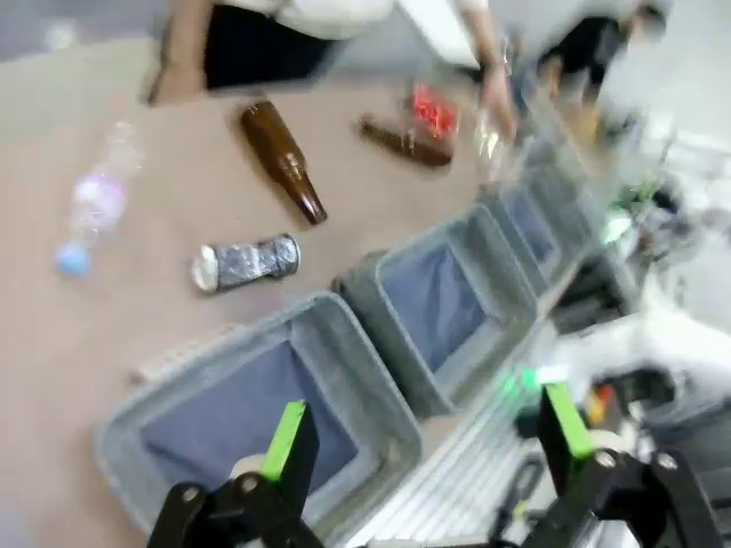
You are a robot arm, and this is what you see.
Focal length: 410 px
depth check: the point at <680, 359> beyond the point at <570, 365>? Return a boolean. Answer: False
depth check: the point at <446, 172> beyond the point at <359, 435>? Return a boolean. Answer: True
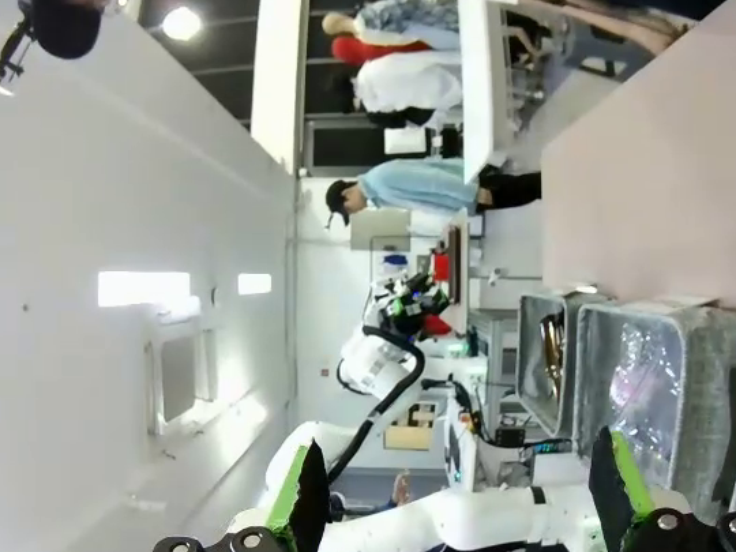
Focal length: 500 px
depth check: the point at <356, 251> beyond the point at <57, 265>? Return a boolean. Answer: True
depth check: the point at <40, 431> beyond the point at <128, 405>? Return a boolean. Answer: False
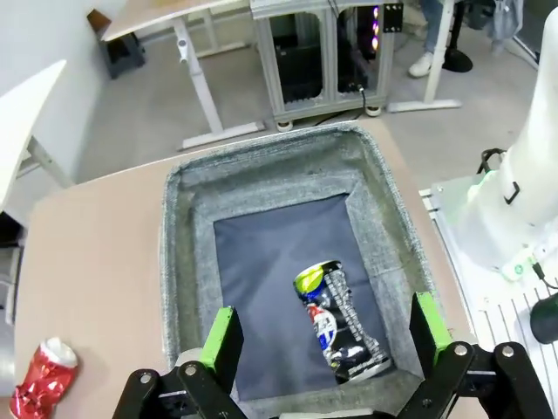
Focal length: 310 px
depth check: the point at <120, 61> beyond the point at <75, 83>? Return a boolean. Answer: True
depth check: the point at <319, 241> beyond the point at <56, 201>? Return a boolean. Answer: False
